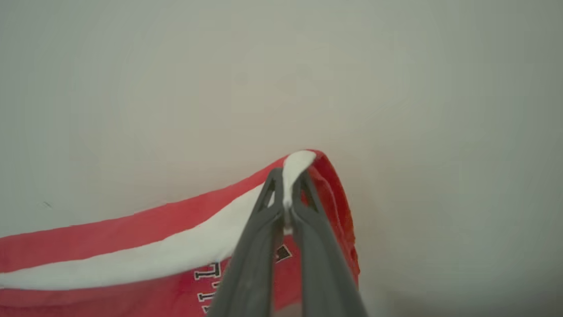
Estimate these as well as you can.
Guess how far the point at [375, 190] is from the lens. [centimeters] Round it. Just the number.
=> 23
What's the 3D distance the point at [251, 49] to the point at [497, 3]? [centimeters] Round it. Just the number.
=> 18
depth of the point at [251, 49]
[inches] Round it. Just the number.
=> 8
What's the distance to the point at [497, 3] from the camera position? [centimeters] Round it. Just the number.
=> 16
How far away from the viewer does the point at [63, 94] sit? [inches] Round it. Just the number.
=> 10
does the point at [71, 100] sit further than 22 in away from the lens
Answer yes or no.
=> no
